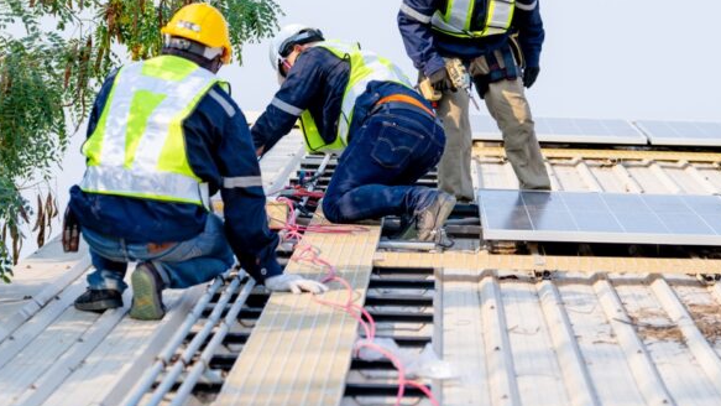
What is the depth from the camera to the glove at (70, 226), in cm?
975.0
